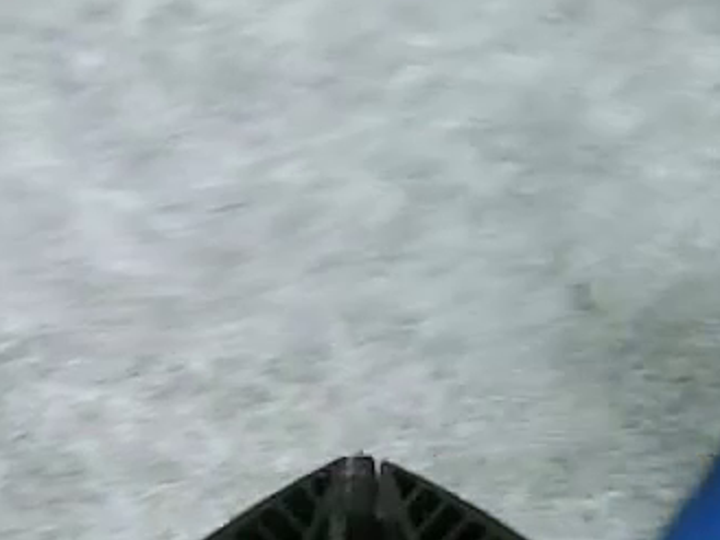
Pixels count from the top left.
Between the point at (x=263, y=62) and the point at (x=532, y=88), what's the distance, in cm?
4.4 centimeters
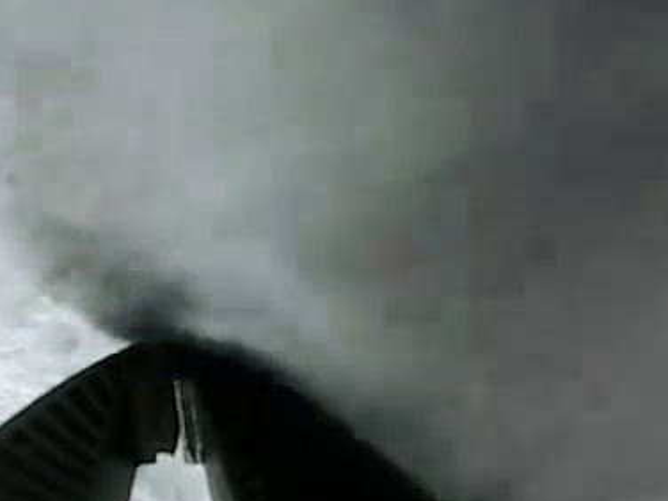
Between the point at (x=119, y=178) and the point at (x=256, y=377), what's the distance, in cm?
4.4 centimeters
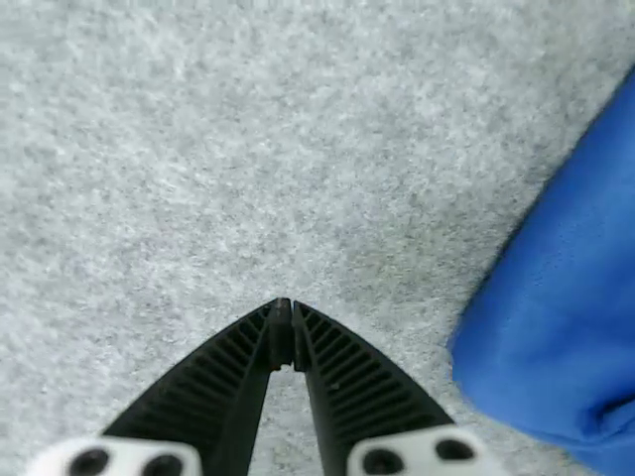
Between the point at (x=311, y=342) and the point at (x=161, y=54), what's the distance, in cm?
10.0 centimeters
